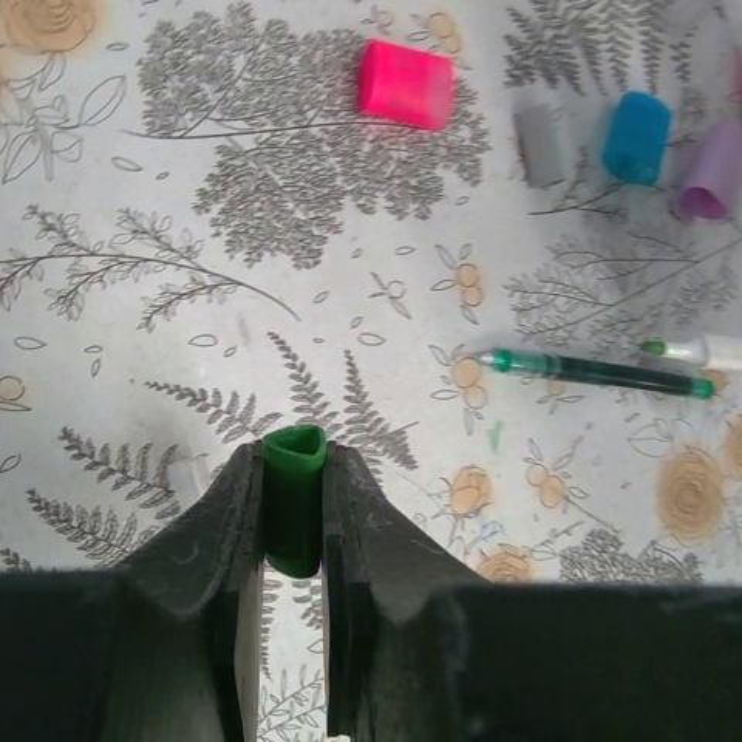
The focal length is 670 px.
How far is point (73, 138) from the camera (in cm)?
20.0
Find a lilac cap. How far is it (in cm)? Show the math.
Pixel: (725, 155)
Opposite edges: (694, 161), (741, 186)
Size in pixels = √((741 − 694)² + (186 − 161)²) = 53 px
Actual size ≈ 2.3 cm
Distance = focal length × actual size / size in pixels = 670 × 2.3 / 53 = 29.1 cm
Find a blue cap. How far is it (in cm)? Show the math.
Pixel: (639, 127)
Opposite edges: (626, 181), (648, 94)
Size in pixels = √((648 − 626)² + (181 − 94)²) = 90 px
Actual size ≈ 3.6 cm
Distance = focal length × actual size / size in pixels = 670 × 3.6 / 90 = 26.8 cm
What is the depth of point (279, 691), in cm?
21.7
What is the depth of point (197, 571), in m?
0.078
